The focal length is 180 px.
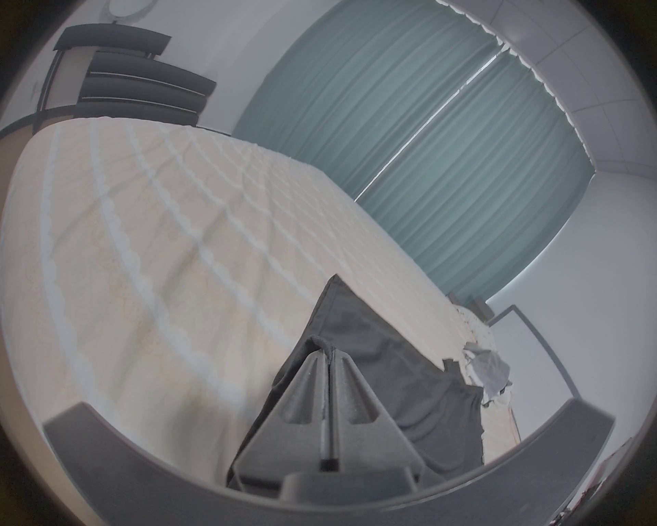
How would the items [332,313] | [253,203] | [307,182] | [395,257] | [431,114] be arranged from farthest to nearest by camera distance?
[431,114]
[395,257]
[307,182]
[253,203]
[332,313]

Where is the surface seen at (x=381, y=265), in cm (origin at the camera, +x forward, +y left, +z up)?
(56.9, -17.4, -0.8)

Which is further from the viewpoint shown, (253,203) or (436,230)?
(436,230)

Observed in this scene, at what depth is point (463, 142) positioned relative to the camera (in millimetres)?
1082

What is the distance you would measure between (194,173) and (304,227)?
0.239 metres

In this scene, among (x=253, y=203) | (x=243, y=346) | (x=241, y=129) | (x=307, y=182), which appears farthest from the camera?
(x=241, y=129)

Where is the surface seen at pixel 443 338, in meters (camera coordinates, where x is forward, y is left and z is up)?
(0.534, -0.410, -0.264)

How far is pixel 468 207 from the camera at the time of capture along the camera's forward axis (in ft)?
4.167

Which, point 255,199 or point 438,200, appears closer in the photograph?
point 255,199

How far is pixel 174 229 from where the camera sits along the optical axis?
0.157m

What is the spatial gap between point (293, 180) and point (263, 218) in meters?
0.354

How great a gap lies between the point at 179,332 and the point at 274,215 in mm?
262

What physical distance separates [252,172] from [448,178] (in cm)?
155.7

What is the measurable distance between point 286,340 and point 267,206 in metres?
0.261

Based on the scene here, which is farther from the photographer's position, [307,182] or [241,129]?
[241,129]

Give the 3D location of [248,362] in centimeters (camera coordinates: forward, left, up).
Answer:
(13.4, 6.8, -8.5)

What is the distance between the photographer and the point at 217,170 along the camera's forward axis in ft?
0.975

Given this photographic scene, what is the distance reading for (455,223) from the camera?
1356 millimetres

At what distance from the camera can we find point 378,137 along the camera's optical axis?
1304mm

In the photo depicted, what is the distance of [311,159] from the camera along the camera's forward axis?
5.091 feet

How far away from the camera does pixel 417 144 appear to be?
1224 mm

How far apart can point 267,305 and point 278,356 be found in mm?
57

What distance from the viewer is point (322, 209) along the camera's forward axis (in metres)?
0.558
